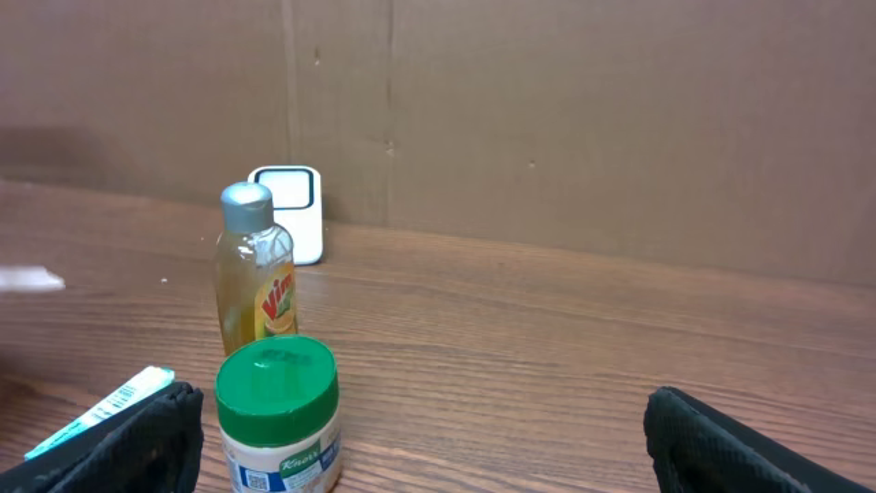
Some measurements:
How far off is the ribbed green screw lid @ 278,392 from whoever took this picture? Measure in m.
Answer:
0.235
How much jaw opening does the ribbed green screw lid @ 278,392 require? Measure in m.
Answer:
0.063
